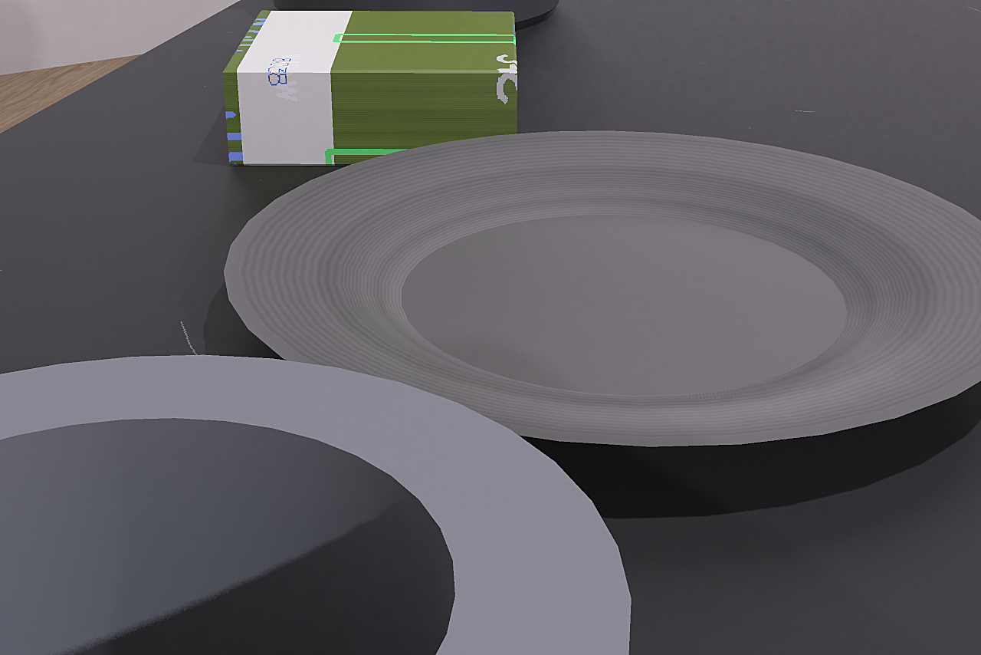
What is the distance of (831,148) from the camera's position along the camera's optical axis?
0.446 m

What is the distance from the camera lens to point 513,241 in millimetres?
366

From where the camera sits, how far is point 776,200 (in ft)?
1.236

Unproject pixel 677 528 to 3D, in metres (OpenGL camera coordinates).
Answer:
(0.032, -0.035, -0.256)

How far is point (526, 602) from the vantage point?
155mm

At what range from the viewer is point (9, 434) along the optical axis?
188 mm

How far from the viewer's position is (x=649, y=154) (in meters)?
0.401

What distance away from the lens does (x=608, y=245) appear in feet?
1.194

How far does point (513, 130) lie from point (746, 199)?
0.255ft

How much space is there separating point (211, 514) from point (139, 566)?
0.044 ft

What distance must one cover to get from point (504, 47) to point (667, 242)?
0.104 meters

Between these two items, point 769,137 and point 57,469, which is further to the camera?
point 769,137

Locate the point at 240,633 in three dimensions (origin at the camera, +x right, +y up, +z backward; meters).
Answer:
(-0.035, -0.042, -0.205)

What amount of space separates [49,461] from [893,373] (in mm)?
163

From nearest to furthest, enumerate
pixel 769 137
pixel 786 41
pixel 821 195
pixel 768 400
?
pixel 768 400 → pixel 821 195 → pixel 769 137 → pixel 786 41

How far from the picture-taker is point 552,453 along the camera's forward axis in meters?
0.279

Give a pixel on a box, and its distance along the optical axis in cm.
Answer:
[367,84], 41.9 cm

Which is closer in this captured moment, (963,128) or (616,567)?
(616,567)
